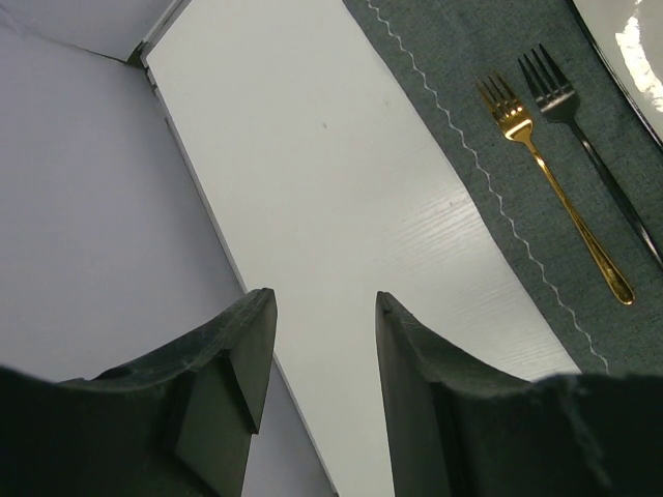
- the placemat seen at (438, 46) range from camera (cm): 36
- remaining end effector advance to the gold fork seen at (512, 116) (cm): 22
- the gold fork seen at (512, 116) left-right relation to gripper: right
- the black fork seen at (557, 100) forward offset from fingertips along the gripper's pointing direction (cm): 21
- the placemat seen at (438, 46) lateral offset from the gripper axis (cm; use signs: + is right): +9
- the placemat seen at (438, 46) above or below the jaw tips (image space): above
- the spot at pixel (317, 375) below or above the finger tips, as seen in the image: below
